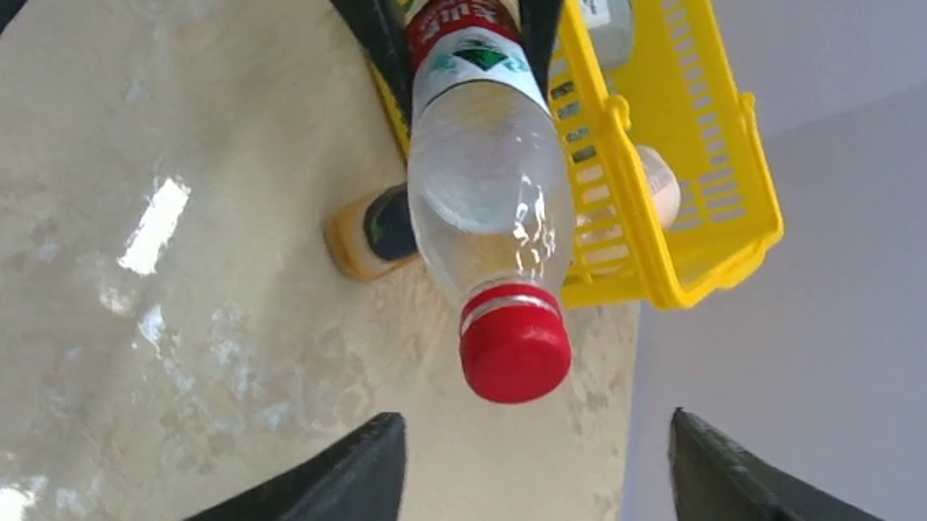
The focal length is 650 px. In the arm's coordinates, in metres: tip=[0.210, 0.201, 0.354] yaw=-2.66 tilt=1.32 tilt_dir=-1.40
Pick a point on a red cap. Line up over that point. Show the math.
Red cap: pixel (515, 348)
Going straight down, the gripper lands at: (65, 498)
Error right in the image ≈ 0.014 m
Error up in the image ≈ 0.027 m
Image right, in the arm's axes = (cos(yaw), sin(yaw)) = (cos(-2.66), sin(-2.66)) = (-0.886, -0.463)
Image up, in the arm's axes = (-sin(yaw), cos(yaw)) = (0.463, -0.886)
Move = error right · image right + error up · image up = 0.014 · (-0.886, -0.463) + 0.027 · (0.463, -0.886) = (0.000, -0.030) m
Target = tip + move = (0.210, 0.201) + (0.000, -0.030) = (0.210, 0.171) m
Distance to move = √(0.000² + (-0.030)²) = 0.030 m
Lined up to begin with (within 0.02 m)? 0.030 ≥ 0.02, so no
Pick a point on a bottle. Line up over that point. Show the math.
Bottle: pixel (489, 192)
Going straight down, the gripper lands at: (65, 498)
Error right in the image ≈ 0.016 m
Error up in the image ≈ 0.082 m
Image right, in the arm's axes = (cos(yaw), sin(yaw)) = (cos(-2.66), sin(-2.66)) = (-0.886, -0.463)
Image up, in the arm's axes = (-sin(yaw), cos(yaw)) = (0.463, -0.886)
Move = error right · image right + error up · image up = 0.016 · (-0.886, -0.463) + 0.082 · (0.463, -0.886) = (0.024, -0.080) m
Target = tip + move = (0.210, 0.201) + (0.024, -0.080) = (0.234, 0.121) m
Distance to move = √(0.024² + (-0.080)²) = 0.084 m
Lined up to begin with (within 0.02 m)? 0.084 ≥ 0.02, so no
